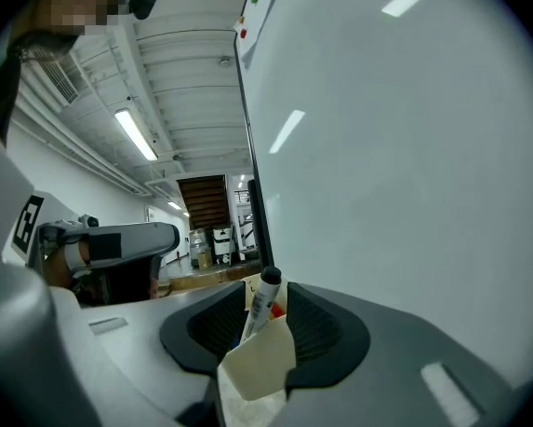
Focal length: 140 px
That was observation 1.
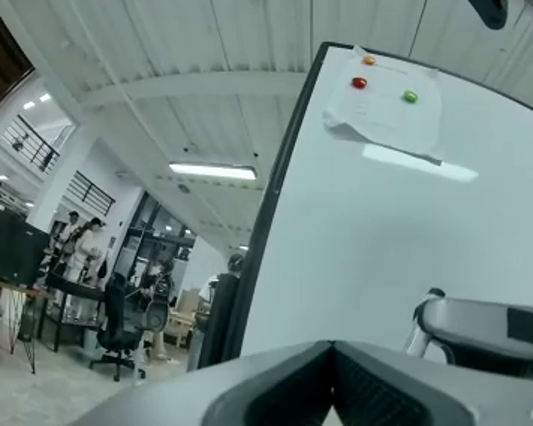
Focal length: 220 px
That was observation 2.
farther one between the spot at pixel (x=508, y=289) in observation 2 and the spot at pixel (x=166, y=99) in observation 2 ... spot at pixel (x=166, y=99) in observation 2
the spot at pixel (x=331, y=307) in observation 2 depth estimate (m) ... 0.22
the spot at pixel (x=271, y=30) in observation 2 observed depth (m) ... 1.46
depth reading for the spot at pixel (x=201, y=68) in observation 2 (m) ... 1.93
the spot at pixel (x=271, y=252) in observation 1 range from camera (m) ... 0.23
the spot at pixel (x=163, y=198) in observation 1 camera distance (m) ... 3.84
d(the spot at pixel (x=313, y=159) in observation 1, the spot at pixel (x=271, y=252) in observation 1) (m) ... 0.16
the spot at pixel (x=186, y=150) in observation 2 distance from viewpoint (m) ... 3.09
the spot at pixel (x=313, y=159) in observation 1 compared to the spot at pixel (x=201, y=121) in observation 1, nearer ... spot at pixel (x=313, y=159) in observation 1
